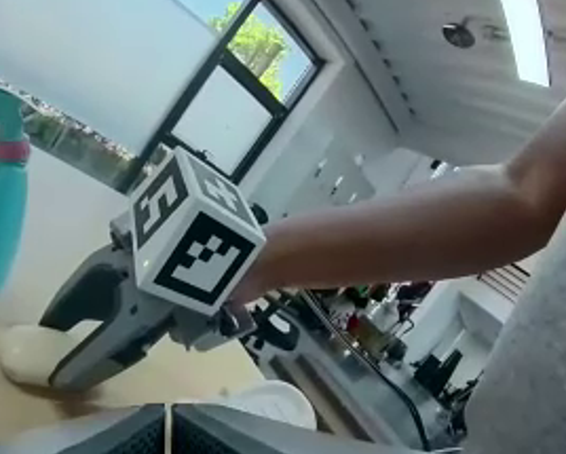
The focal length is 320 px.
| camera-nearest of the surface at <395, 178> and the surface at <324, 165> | The surface at <324, 165>. |
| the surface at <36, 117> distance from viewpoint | 6.0 feet. |
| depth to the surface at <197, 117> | 8.5 feet. |
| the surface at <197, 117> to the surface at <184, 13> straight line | 2.8 feet. |
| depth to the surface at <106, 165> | 7.6 feet. |
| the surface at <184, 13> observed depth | 7.2 feet. |
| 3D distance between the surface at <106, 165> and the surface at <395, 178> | 10.8 feet. |
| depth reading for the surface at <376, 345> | 13.7 feet. |
